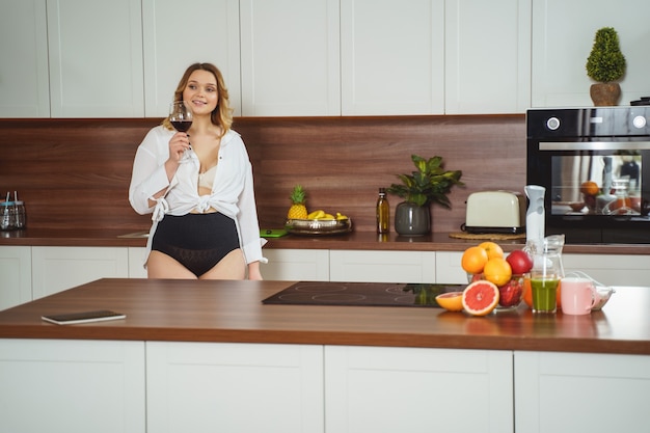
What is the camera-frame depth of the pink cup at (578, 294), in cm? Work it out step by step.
Opposite edges: (578, 277), (578, 315)
Physical size across the view ≈ 9.7 cm
Size in the image = 315 − 277 = 38 px
Focal length ≈ 830 px
Distance from the camera = focal length × physical size ÷ size in the image = 830 × 9.7 ÷ 38 = 211.9 cm
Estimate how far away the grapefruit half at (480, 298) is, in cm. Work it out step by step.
Opposite edges: (461, 298), (499, 298)
Physical size across the view ≈ 9.4 cm
Size in the image = 499 − 461 = 38 px
Distance from the camera = focal length × physical size ÷ size in the image = 830 × 9.4 ÷ 38 = 205.3 cm
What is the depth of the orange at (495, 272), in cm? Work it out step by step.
Opposite edges: (483, 272), (512, 272)
Physical size across the view ≈ 7.2 cm
Size in the image = 512 − 483 = 29 px
Distance from the camera = focal length × physical size ÷ size in the image = 830 × 7.2 ÷ 29 = 206.1 cm
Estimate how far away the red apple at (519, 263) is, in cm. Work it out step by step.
Opposite edges: (506, 261), (532, 261)
Physical size across the view ≈ 6.4 cm
Size in the image = 532 − 506 = 26 px
Distance from the camera = focal length × physical size ÷ size in the image = 830 × 6.4 ÷ 26 = 204.3 cm
